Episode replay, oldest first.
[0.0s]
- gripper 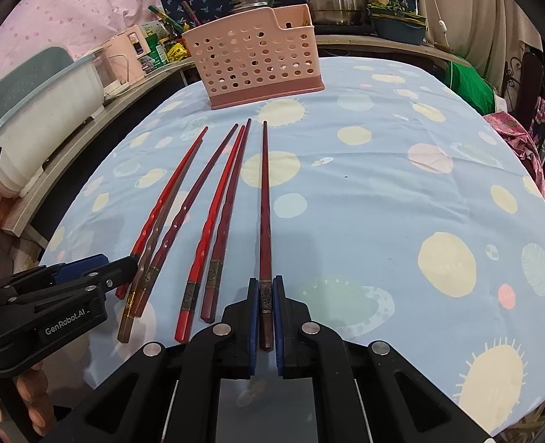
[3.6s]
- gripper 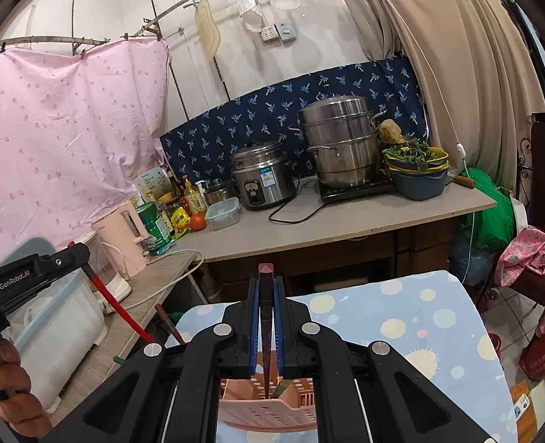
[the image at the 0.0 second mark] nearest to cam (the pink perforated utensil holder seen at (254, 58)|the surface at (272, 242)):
The surface at (272, 242).
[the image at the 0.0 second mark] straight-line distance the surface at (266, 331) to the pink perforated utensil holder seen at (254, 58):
32.5 cm.
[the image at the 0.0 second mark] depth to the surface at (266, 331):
11.0 cm.
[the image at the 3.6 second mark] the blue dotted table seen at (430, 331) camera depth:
28.1 cm.
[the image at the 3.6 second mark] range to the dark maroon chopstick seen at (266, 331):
11.6 cm.
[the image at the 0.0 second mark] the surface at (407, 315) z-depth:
9.8 cm.
